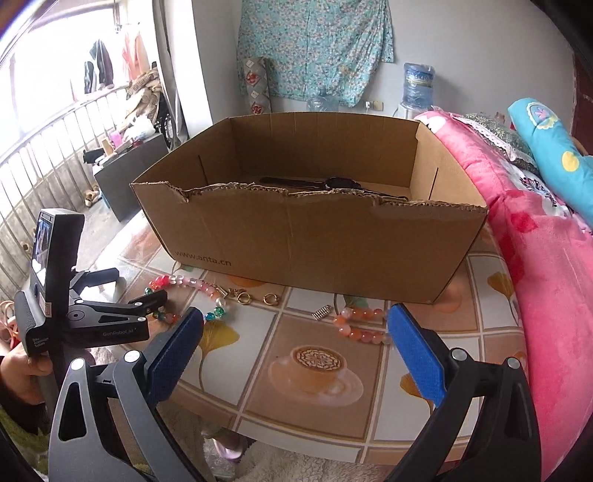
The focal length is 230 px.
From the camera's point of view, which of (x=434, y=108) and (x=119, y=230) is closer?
(x=434, y=108)

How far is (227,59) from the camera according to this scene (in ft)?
4.58

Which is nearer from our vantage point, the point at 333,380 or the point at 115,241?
the point at 333,380

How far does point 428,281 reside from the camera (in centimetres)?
16.5

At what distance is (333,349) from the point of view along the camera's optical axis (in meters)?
0.17

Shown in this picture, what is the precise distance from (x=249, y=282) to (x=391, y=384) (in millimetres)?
164

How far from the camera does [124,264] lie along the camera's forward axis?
0.844 ft

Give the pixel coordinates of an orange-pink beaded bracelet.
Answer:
(358, 326)

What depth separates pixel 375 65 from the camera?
135.3 cm

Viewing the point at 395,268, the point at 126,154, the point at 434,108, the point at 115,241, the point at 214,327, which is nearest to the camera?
the point at 395,268

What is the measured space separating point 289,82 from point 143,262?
2018 millimetres

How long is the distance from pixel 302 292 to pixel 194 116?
1.86m

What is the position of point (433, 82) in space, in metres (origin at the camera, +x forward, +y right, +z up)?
(1.276, 1.177, 1.373)

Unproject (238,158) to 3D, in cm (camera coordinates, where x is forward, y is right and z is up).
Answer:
(37.0, -9.8, 15.1)

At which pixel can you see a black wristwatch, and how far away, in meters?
[335, 182], 0.322 meters

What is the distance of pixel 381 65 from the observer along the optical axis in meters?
1.35

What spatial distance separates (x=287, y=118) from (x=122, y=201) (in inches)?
56.61

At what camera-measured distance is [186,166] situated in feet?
0.82

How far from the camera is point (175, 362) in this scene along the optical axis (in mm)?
77
